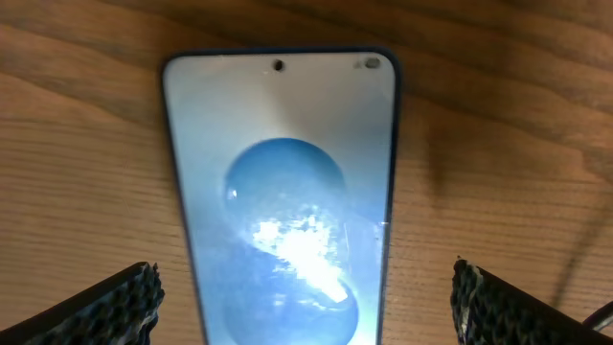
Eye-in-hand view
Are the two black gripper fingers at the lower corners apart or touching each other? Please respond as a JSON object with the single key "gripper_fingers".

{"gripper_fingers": "apart"}

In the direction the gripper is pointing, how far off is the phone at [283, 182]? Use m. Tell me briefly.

Something like 0.028 metres.

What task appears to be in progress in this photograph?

The gripper appears to be positioned to pick up a phone from a wooden surface.

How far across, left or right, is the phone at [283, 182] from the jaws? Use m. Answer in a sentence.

I'd say 0.008 metres to the left.

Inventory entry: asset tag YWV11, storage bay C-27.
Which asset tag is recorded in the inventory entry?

The recorded asset tag is YWV11.

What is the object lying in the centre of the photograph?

The object in the centre is a phone.

